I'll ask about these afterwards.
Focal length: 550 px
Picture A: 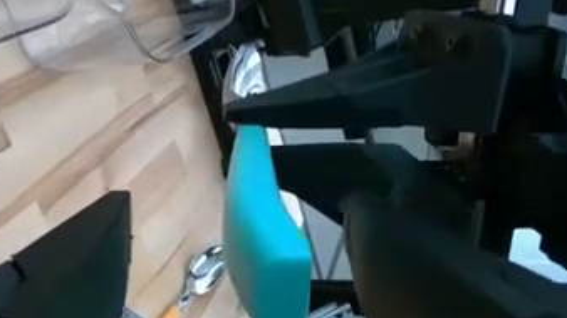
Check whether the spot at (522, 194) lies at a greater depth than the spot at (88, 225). Yes.
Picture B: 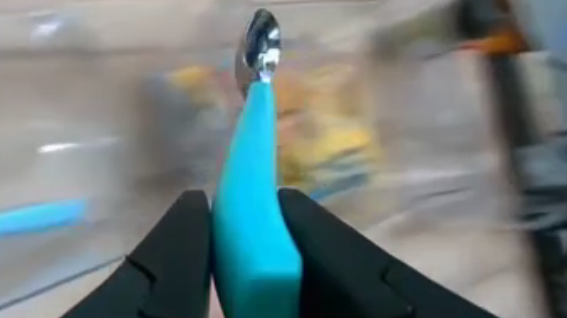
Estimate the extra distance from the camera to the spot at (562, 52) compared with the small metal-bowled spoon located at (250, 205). 3.136m.
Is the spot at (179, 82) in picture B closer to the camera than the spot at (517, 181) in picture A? No.
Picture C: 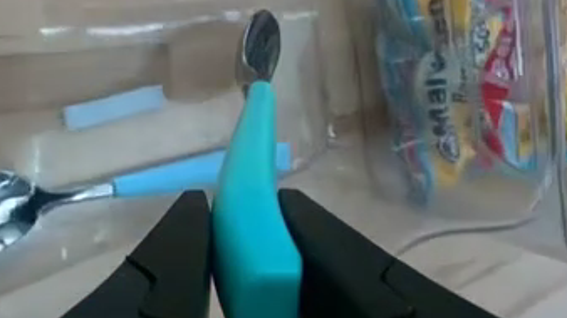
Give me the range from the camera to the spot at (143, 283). 0.067m.
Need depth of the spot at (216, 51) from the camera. 0.245m.
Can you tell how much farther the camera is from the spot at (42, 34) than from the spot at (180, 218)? 0.101m.
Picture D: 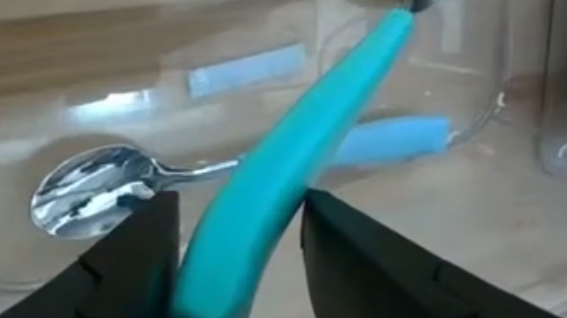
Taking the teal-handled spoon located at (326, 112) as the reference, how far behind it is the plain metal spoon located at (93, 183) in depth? 0.048m.
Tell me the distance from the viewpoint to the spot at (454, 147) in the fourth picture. 0.251m.
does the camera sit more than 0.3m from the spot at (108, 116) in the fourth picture No.
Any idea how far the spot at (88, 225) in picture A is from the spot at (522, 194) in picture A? 0.136m.
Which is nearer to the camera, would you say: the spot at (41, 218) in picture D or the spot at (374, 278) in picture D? The spot at (374, 278) in picture D.
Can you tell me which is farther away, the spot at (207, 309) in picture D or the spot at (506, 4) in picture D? The spot at (506, 4) in picture D.
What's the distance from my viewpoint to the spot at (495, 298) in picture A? 0.070m.
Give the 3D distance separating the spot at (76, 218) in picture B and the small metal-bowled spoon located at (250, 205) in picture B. 0.279m.
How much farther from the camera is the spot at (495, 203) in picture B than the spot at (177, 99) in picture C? 0.479m.
